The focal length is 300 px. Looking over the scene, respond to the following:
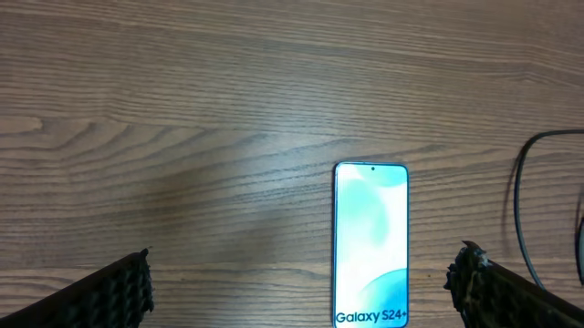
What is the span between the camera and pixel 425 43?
0.32 meters

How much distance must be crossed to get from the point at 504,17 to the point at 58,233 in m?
0.50

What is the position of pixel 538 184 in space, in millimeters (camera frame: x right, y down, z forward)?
(278, 22, 331)

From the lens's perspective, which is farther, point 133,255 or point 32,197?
point 32,197

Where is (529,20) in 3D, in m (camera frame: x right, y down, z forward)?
(0.277, -0.169, 0.343)

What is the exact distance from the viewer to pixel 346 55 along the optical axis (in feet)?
0.98

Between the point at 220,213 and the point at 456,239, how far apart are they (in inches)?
9.53

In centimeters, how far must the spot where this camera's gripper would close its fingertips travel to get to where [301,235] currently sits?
18.5

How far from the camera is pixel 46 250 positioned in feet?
0.78

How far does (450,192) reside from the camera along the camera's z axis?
309mm

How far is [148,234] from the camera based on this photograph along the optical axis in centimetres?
25.3

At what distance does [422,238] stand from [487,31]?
0.24 metres

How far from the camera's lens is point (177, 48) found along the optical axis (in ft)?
0.88

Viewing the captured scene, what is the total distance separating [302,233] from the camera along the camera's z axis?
278 millimetres

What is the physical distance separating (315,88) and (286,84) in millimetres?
28

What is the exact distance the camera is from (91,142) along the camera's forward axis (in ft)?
0.82

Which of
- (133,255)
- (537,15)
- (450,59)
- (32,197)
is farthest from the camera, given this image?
(537,15)

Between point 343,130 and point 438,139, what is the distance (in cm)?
10.5

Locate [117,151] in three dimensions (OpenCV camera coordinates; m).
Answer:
(-0.151, -0.011, 0.253)

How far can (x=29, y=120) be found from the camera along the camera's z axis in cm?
24.3

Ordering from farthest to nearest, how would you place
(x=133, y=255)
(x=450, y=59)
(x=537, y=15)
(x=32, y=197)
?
1. (x=537, y=15)
2. (x=450, y=59)
3. (x=32, y=197)
4. (x=133, y=255)

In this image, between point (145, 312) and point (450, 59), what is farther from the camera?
point (450, 59)

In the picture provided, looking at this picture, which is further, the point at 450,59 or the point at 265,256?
the point at 450,59

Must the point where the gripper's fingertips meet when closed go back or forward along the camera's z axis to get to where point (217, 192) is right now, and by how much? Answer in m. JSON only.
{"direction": "forward", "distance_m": 0.171}

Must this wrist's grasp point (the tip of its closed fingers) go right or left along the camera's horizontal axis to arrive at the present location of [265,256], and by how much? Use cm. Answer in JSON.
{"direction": "left", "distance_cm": 2.4}

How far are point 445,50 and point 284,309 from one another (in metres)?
0.31

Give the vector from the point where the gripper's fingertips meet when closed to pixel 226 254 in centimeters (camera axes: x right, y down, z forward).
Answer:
(-5.8, 4.7, 16.9)
